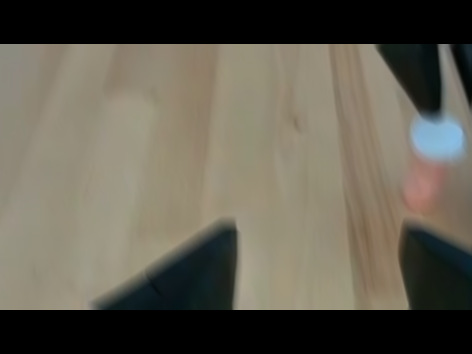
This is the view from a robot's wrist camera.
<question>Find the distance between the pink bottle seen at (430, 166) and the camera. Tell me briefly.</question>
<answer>The z-distance from the camera to the pink bottle seen at (430, 166) is 9.0 in.</answer>
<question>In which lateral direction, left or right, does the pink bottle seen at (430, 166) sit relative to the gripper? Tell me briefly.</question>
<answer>Relative to the end effector, the pink bottle seen at (430, 166) falls on the right.</answer>
